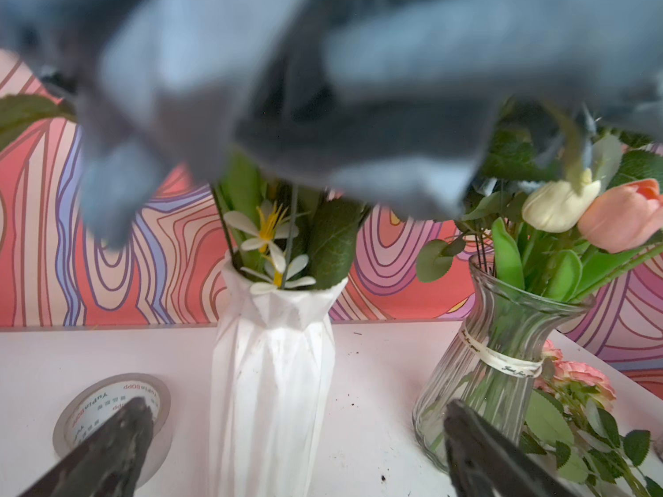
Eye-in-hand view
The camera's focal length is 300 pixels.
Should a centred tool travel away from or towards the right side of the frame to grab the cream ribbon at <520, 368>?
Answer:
towards
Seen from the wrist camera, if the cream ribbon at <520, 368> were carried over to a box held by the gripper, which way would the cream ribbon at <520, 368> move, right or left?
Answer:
left
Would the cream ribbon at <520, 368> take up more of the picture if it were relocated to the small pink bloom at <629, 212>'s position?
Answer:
yes
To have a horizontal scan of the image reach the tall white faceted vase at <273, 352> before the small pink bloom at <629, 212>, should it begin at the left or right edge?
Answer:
left
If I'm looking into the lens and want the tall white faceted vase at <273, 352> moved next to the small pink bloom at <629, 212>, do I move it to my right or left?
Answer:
left
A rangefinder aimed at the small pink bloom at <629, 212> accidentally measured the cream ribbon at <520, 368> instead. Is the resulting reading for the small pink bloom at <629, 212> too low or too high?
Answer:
too high
